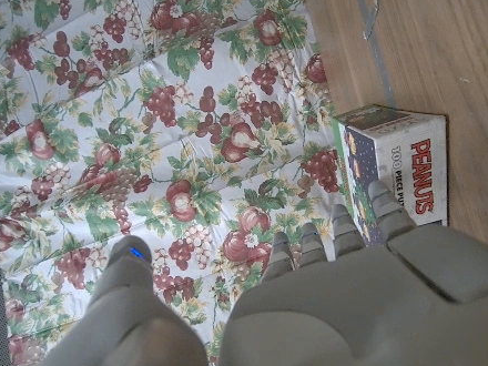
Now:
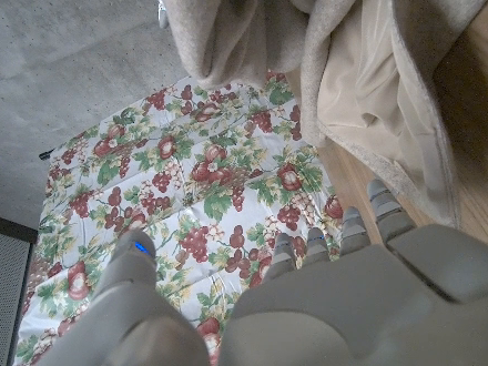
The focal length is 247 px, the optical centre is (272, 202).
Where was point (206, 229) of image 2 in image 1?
[173, 89]
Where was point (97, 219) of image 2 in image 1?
[45, 72]
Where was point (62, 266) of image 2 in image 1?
[19, 125]
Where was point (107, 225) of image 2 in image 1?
[59, 81]
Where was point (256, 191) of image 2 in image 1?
[228, 44]
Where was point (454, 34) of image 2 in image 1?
out of view
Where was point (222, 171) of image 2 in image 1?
[188, 17]
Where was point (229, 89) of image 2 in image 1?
out of view
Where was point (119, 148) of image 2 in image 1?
out of view
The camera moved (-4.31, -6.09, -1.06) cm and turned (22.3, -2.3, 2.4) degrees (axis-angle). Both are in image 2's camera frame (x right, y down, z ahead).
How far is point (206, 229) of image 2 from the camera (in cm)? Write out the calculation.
In image 1: (173, 89)
Lens distortion: small, but non-square pixels can throw off triangulation
Estimated depth: about 66.8 cm
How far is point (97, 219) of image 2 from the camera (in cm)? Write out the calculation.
In image 1: (45, 72)
Lens distortion: small, but non-square pixels can throw off triangulation
Estimated depth: about 75.4 cm
